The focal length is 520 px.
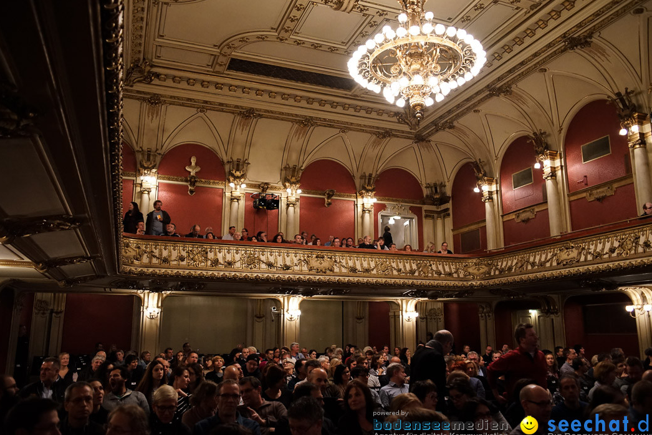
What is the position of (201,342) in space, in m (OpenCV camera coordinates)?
(-3.96, 3.95, 16.44)

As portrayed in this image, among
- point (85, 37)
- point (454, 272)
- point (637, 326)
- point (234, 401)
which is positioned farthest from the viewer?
point (454, 272)

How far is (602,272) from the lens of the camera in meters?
11.0

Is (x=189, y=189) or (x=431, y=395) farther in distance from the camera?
(x=189, y=189)

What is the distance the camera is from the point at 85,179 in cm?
439

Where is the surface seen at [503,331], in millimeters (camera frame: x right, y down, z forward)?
(5569, 3569, 16179)

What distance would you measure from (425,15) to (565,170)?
7.30 metres

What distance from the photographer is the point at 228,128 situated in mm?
16263

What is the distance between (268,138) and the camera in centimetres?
1674

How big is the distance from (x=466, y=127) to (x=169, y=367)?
12.3 meters

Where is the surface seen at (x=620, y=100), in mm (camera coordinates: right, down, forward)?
(6964, -2771, 12207)

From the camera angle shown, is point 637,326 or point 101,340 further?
point 101,340

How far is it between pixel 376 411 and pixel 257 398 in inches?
41.7

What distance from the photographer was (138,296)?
45.0 ft

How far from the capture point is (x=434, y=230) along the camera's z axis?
19.0m

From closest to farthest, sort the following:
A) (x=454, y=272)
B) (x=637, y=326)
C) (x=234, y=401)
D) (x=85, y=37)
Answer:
1. (x=85, y=37)
2. (x=234, y=401)
3. (x=637, y=326)
4. (x=454, y=272)

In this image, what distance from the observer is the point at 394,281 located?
45.2 feet

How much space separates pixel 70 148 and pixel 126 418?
1837mm

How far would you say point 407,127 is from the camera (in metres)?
17.3

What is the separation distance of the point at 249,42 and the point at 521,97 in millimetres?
7507

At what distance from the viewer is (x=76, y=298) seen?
15.4 meters

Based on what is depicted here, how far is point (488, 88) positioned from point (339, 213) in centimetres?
640

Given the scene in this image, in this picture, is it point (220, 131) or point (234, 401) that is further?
point (220, 131)
